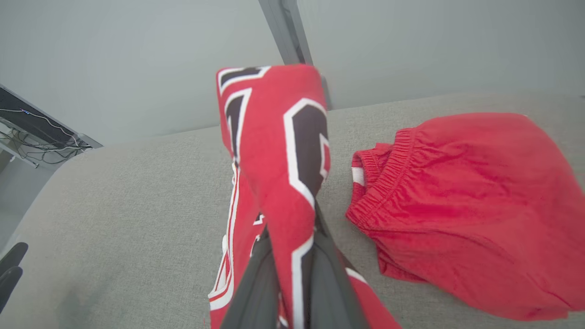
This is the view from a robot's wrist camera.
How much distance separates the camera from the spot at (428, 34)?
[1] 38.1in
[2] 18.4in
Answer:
2
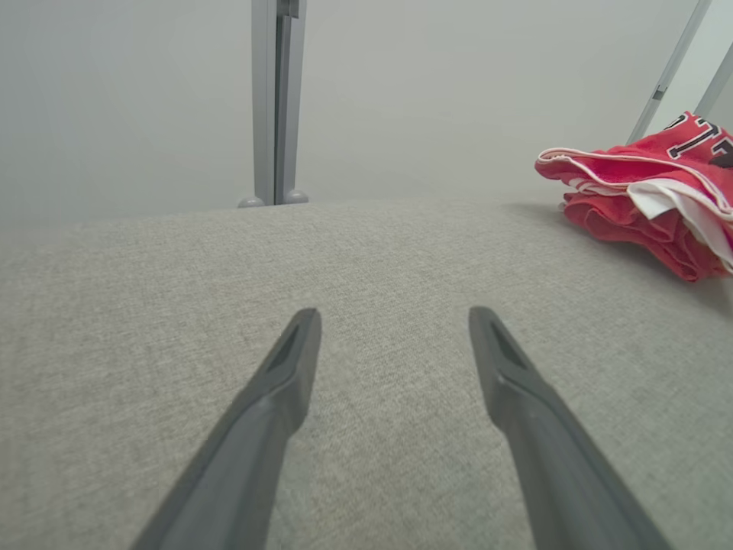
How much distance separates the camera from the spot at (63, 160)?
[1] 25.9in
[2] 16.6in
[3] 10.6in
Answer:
2
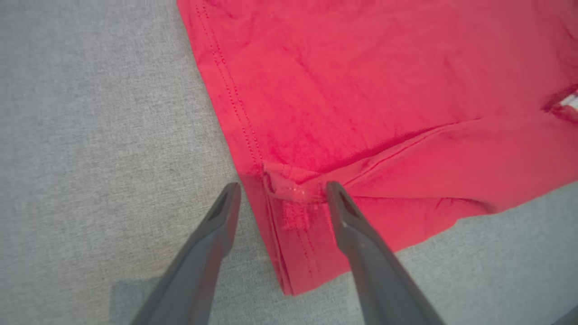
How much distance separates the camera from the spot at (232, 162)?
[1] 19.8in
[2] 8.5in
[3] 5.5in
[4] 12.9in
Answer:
3
